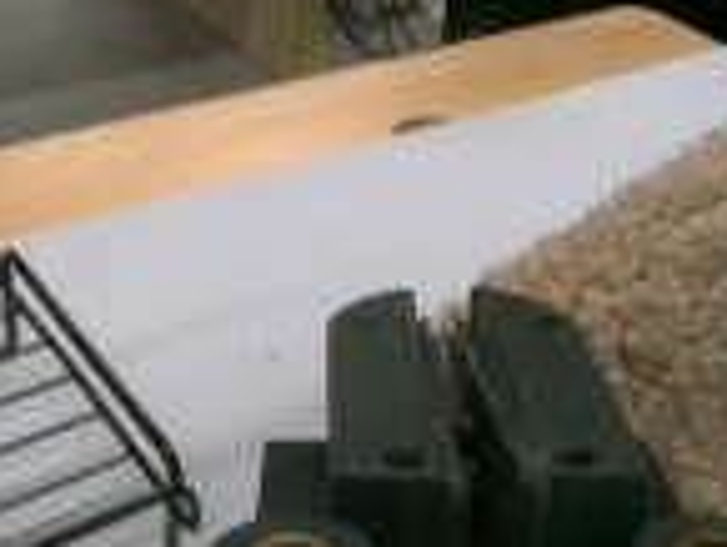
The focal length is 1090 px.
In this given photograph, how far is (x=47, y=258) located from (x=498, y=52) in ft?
1.092

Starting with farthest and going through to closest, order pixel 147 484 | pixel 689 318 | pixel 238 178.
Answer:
pixel 238 178 → pixel 147 484 → pixel 689 318

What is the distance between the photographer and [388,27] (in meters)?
1.978

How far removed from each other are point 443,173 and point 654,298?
36.5 centimetres

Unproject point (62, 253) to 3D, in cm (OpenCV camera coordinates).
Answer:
(-11.6, -0.7, 41.6)

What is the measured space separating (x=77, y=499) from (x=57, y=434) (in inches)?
1.11

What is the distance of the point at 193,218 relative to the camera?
0.445m

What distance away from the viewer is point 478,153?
1.693 ft

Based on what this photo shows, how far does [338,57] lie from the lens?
6.152 feet

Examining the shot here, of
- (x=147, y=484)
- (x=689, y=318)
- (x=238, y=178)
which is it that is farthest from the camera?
(x=238, y=178)

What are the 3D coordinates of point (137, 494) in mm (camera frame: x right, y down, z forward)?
(-68, 67, 323)

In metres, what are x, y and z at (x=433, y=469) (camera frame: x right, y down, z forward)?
(0.005, 0.014, 0.080)

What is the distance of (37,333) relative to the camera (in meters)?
0.376

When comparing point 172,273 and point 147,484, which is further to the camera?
point 172,273

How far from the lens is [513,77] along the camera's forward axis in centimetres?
62.5

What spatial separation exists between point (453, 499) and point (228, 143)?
1.524 feet

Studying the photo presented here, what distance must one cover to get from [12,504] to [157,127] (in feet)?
0.854

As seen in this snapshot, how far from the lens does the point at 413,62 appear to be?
623 mm

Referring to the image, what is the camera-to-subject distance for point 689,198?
0.137 metres

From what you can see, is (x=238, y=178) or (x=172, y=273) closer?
(x=172, y=273)

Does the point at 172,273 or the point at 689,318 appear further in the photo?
the point at 172,273

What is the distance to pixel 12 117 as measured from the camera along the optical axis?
5.491 ft

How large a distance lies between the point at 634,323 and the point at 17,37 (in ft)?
6.256
